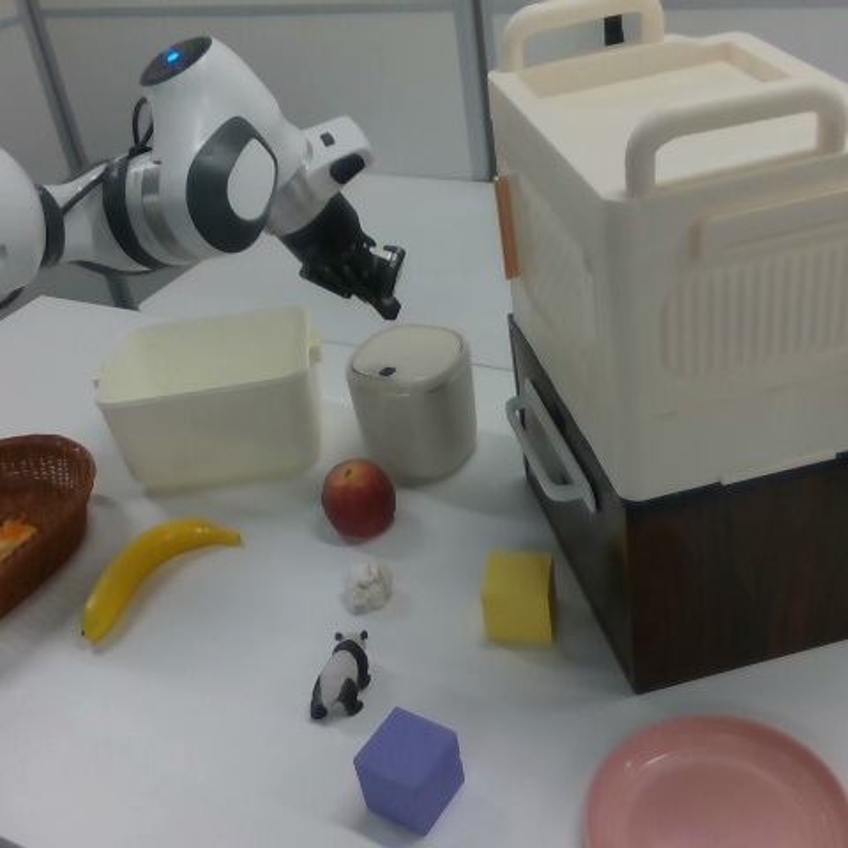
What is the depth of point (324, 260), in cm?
102.1
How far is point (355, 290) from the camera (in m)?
1.099
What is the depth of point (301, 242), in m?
1.002
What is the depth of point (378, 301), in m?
1.108
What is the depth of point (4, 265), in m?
0.674
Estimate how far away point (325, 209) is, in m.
0.997
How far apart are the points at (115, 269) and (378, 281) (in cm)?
27.7
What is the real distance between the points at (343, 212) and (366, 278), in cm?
8.7
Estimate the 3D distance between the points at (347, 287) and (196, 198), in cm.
26.7
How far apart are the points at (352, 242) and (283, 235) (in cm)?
6.5
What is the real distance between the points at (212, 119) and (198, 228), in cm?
9.2
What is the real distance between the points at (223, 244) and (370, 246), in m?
0.206
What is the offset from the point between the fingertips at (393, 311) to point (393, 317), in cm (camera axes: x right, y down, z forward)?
0.1, 0.7, -1.1
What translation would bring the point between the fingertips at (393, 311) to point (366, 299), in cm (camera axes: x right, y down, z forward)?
-2.6, -0.9, -3.2
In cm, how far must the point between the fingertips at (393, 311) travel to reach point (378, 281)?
5.1
